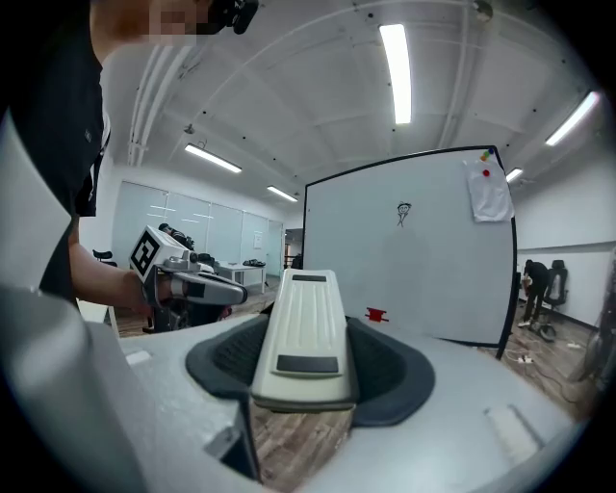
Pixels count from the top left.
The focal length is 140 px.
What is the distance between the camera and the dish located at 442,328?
I can't see the dish here.
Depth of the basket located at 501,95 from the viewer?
I'd need a view that shows the basket, and this one doesn't.
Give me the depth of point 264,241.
About 5.72 m.
